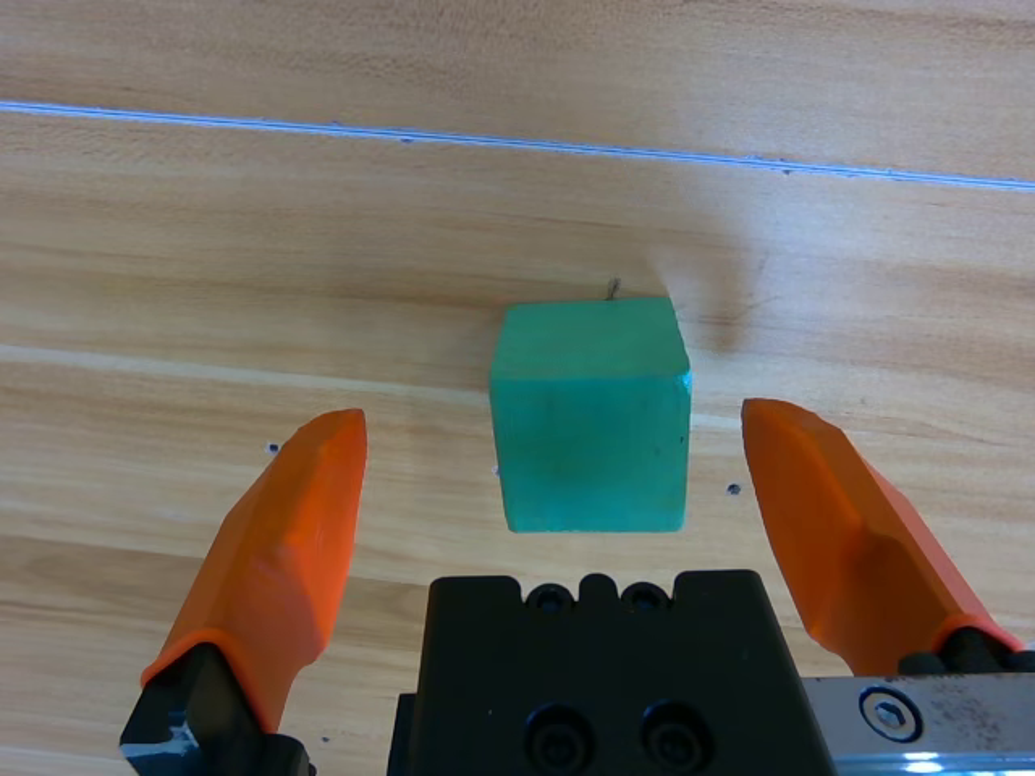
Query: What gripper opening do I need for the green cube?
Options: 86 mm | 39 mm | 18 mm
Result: 39 mm
